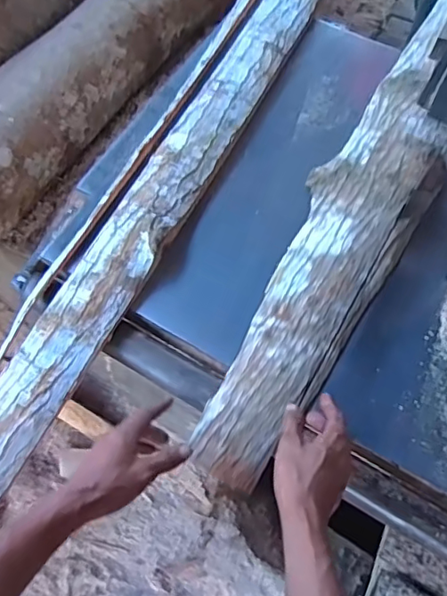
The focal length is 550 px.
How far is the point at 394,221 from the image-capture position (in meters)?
0.772

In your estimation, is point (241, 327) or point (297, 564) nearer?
point (297, 564)

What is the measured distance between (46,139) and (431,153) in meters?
0.562

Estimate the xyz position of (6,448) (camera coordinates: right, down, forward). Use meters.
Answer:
(-0.246, 0.170, 0.607)

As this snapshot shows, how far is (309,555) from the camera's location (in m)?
0.481

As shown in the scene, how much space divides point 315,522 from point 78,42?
2.497 feet

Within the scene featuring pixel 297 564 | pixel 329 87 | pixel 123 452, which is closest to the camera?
pixel 297 564

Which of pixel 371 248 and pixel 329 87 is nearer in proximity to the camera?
pixel 371 248

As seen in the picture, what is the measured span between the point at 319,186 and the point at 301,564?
1.676ft

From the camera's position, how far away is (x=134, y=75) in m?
0.915

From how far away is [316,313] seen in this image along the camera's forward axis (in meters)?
0.702

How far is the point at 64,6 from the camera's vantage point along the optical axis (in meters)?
0.926

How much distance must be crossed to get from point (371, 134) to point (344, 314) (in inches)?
11.90

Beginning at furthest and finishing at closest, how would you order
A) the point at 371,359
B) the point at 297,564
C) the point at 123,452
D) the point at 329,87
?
the point at 329,87 → the point at 371,359 → the point at 123,452 → the point at 297,564

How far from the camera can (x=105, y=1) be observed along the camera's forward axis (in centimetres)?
88.1

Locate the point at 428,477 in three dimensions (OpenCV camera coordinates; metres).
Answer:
(0.228, 0.201, 0.650)

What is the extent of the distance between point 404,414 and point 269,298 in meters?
0.211

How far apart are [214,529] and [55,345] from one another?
84.4cm

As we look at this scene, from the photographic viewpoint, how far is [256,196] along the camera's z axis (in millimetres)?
802

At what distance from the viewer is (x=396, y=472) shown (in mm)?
654

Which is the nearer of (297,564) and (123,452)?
(297,564)

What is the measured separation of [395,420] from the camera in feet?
2.199

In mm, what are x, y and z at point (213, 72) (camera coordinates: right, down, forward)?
(-19, -365, 879)
